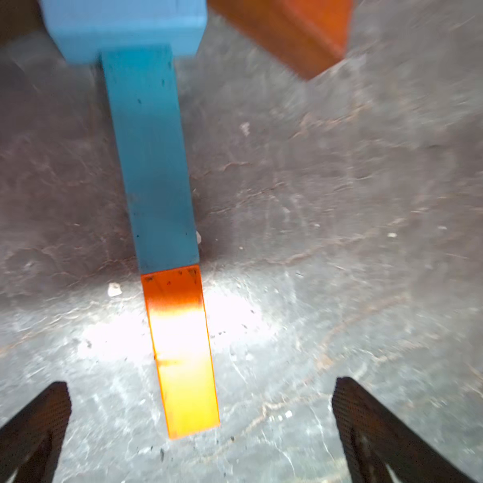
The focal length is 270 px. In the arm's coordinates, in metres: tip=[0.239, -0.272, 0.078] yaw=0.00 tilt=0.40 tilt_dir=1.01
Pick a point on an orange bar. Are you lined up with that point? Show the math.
Orange bar: pixel (182, 355)
Where the gripper would land: (183, 331)
Error right in the image ≈ 0.000 m
Error up in the image ≈ -0.013 m
Image right, in the arm's axes = (cos(yaw), sin(yaw)) = (cos(0.00), sin(0.00)) = (1.000, 0.000)
Image up, in the arm's axes = (-sin(yaw), cos(yaw)) = (0.000, 1.000)
Move = error right × image right + error up × image up = 0.000 × (1.000, 0.000) + (-0.013) × (0.000, 1.000) = (0.000, -0.013) m
New position = tip + move = (0.239, -0.272) + (0.000, -0.013) = (0.239, -0.285) m
Distance to move = √(0.000² + (-0.013)²) = 0.013 m
Lined up (within 0.02 m)? 0.013 < 0.02, so yes
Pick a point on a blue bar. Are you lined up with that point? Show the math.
Blue bar: pixel (153, 167)
Where the gripper would land: (183, 331)
Error right in the image ≈ -0.014 m
Error up in the image ≈ 0.076 m
Image right, in the arm's axes = (cos(yaw), sin(yaw)) = (cos(0.00), sin(0.00)) = (1.000, 0.000)
Image up, in the arm's axes = (-sin(yaw), cos(yaw)) = (0.000, 1.000)
Move = error right × image right + error up × image up = -0.014 × (1.000, 0.000) + 0.076 × (0.000, 1.000) = (-0.014, 0.076) m
New position = tip + move = (0.239, -0.272) + (-0.014, 0.076) = (0.225, -0.196) m
Distance to move = √((-0.014)² + 0.076²) = 0.077 m
Lined up (within 0.02 m)? 0.077 ≥ 0.02, so no
